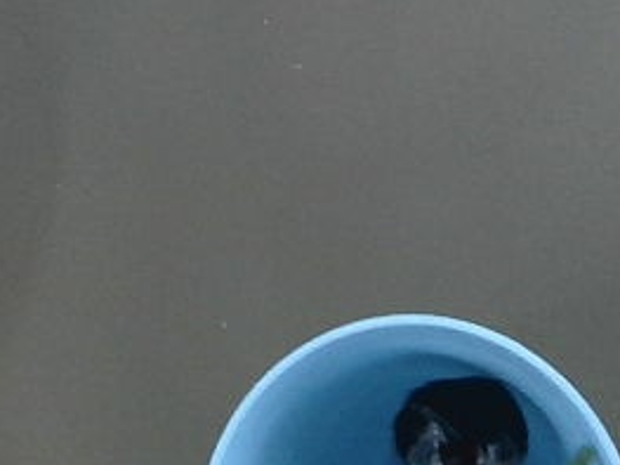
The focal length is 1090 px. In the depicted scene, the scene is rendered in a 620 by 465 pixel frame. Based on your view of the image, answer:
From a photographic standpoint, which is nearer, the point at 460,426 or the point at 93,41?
the point at 460,426

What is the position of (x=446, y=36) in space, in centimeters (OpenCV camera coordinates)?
(3.6, -5.2, 28.6)

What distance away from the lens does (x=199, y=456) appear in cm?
27.9

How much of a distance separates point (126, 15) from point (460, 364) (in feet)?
0.462

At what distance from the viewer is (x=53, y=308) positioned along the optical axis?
11.47 inches

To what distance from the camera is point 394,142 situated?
0.284 metres

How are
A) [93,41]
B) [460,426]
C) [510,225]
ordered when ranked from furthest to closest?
[93,41] → [510,225] → [460,426]

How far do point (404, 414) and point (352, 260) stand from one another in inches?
2.00

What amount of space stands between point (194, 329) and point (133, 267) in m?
0.024

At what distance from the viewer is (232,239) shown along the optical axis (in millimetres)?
287

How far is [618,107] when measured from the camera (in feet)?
0.904

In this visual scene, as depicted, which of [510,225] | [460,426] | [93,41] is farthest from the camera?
[93,41]

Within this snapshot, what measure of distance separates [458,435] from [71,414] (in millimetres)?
105

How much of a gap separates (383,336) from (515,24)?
11.6 cm

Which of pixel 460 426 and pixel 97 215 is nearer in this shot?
pixel 460 426

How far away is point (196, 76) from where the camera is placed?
0.295 m

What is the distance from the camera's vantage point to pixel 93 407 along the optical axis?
0.937ft

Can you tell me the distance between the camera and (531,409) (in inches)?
9.15

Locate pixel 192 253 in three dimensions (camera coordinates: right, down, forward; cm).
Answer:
(-3.1, 0.5, 28.8)

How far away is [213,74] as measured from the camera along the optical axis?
295 millimetres

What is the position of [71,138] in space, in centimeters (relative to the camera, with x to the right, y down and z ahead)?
(-6.5, -2.6, 29.8)

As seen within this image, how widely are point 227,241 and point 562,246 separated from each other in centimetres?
8.6

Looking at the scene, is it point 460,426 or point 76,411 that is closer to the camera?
point 460,426
